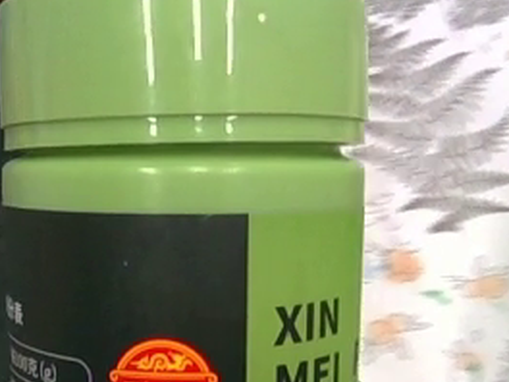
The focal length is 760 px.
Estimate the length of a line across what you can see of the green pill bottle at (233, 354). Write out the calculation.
Actual size ≈ 4.5 cm
Endpoints: (10, 354), (357, 354)
Size in pixels = 357 − 10 = 347 px
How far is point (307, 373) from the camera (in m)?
0.090
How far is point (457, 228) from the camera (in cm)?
39.0
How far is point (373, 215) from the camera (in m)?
0.398
